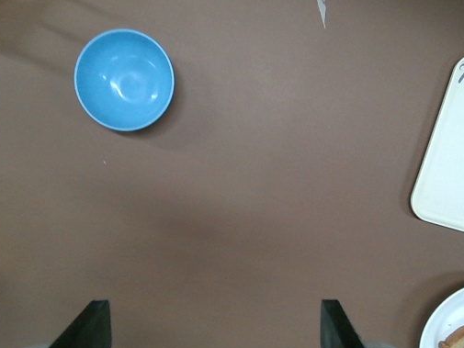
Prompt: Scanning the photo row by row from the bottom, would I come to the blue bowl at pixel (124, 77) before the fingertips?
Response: no

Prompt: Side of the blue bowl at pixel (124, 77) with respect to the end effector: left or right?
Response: left

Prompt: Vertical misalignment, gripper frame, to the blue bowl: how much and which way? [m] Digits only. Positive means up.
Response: 0.169

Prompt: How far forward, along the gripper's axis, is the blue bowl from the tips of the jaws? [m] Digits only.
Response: 0.365

